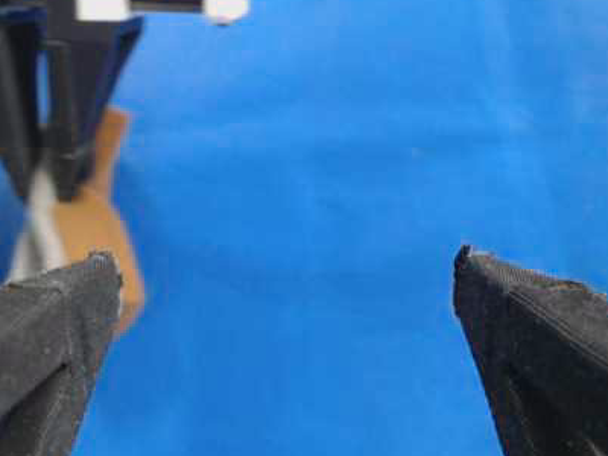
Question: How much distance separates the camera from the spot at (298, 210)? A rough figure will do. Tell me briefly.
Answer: It's about 40 cm away.

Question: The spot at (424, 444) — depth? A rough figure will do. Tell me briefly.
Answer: Maybe 34 cm.

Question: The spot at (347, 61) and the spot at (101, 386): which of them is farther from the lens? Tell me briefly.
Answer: It's the spot at (347, 61).

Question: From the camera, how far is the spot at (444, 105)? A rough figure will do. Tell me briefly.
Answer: I'd say 42 cm.

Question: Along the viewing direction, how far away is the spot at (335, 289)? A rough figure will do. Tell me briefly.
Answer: Estimated at 38 cm.

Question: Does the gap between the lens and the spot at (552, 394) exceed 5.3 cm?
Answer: Yes.

